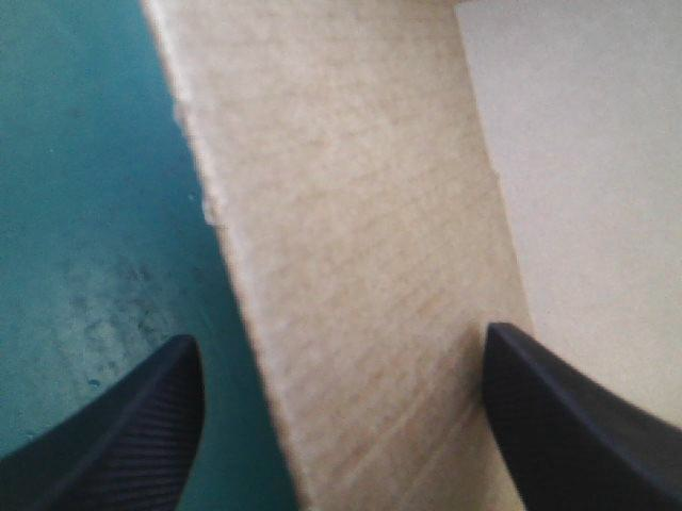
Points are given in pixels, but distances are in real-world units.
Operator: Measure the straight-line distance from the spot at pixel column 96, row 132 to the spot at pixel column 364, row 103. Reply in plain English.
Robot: I get 115 mm.
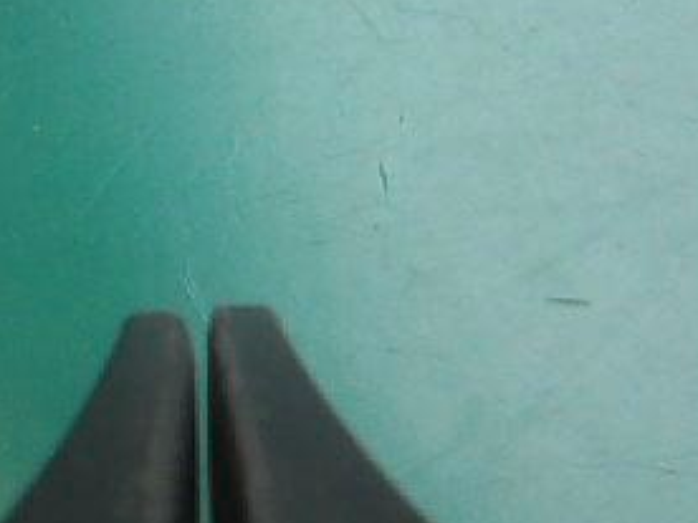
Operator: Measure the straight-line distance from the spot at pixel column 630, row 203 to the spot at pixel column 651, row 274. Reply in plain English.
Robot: I get 17 mm.
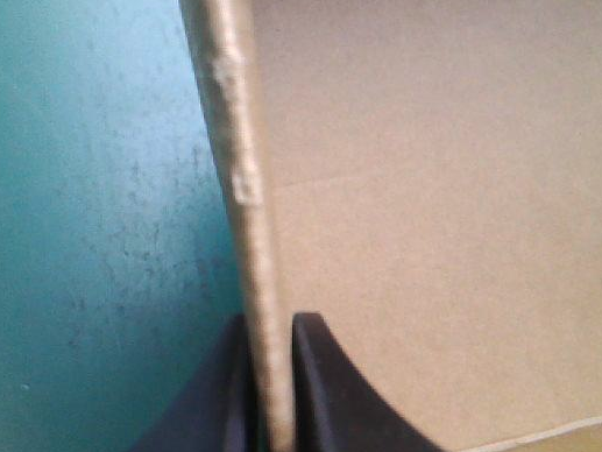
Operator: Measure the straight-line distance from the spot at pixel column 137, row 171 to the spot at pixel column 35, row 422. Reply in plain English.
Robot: I get 129 mm.
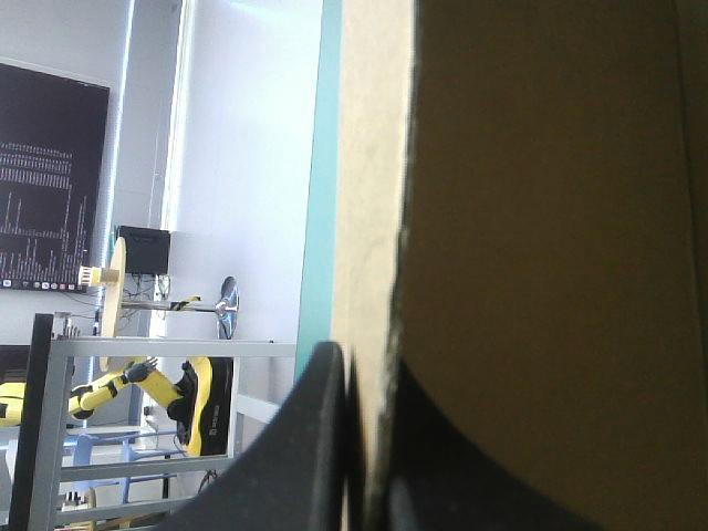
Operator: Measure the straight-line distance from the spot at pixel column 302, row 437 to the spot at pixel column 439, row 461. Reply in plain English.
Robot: I get 20 mm.
